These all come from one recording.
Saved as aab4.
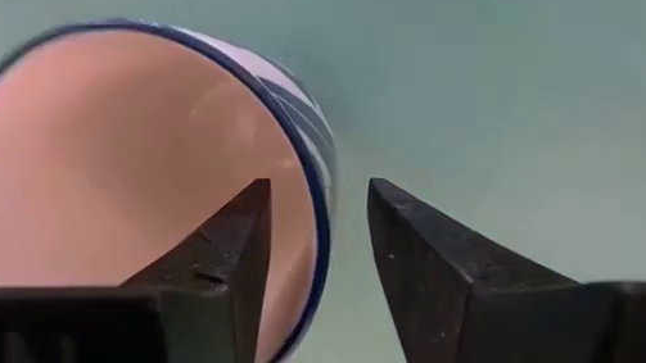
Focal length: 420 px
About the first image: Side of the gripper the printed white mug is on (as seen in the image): left
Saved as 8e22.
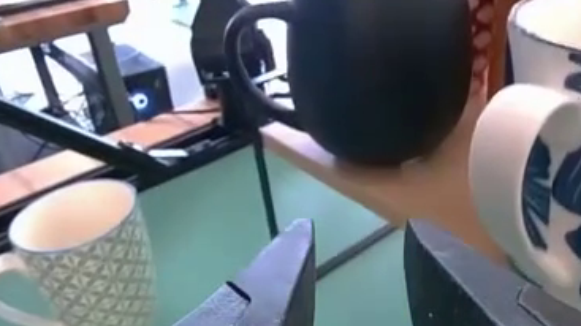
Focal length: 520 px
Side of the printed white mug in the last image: left.
